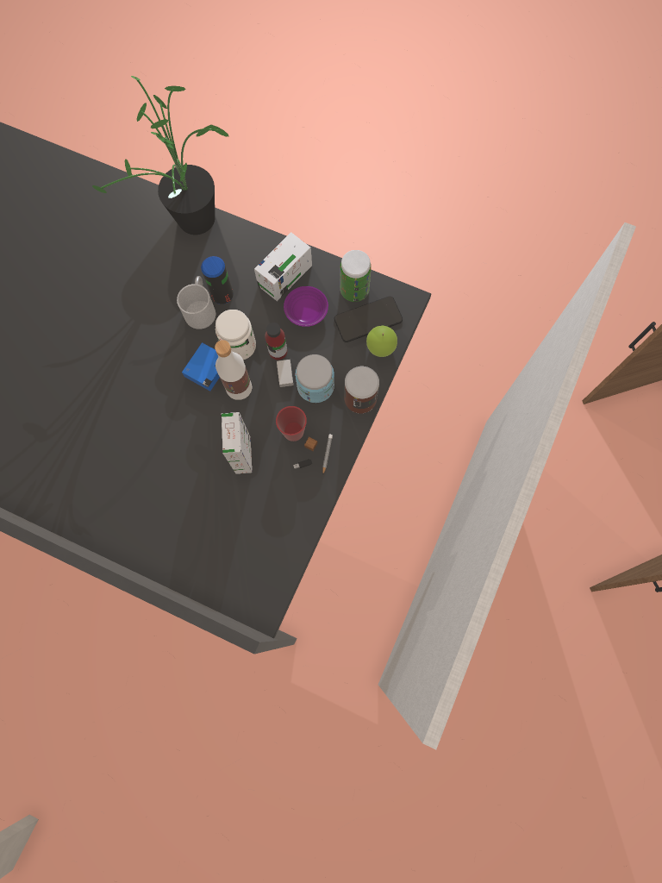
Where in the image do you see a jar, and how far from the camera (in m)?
[315, 378], 1.474 m

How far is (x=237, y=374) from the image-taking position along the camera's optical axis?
4.694ft

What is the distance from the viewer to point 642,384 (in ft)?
7.366

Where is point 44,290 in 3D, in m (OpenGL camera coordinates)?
(-0.690, 0.364, -1.646)

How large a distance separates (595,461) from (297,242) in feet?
4.077

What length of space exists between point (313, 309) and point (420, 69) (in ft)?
5.144

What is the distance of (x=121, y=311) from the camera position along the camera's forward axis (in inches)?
64.10

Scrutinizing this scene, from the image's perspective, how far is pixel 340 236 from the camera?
244.7 cm

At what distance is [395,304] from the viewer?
5.301 ft

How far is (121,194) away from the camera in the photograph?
5.630ft

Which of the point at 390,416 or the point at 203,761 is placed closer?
the point at 203,761

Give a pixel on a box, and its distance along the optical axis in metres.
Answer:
(202, 367), 1.554 metres

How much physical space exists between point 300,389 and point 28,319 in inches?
26.93

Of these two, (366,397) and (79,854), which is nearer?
(366,397)

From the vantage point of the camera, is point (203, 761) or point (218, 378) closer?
point (218, 378)

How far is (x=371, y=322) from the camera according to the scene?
1604 mm

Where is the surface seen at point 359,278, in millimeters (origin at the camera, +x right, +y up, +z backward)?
(62, 364, -1522)

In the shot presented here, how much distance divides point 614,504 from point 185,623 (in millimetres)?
1393

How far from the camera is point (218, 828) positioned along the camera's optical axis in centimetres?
193.6
